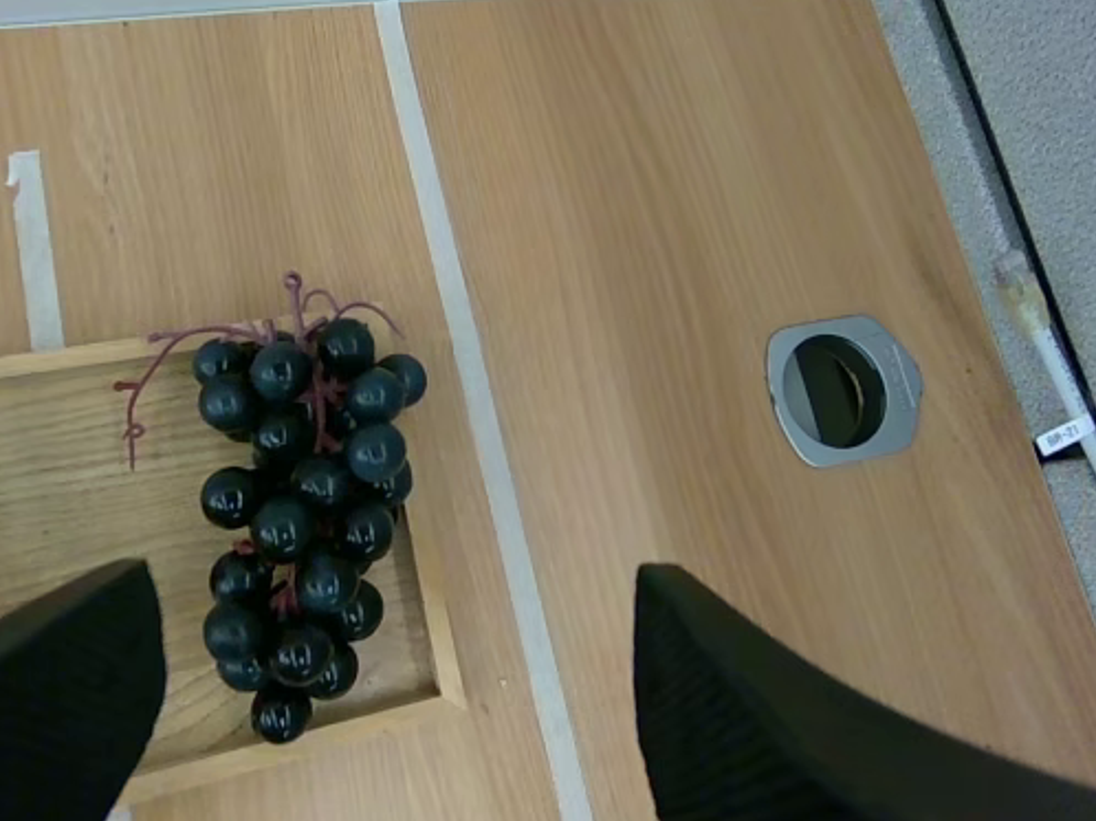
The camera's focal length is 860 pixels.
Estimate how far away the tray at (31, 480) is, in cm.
30.7
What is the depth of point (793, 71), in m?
0.441
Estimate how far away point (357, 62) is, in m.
0.390
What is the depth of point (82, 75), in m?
0.362
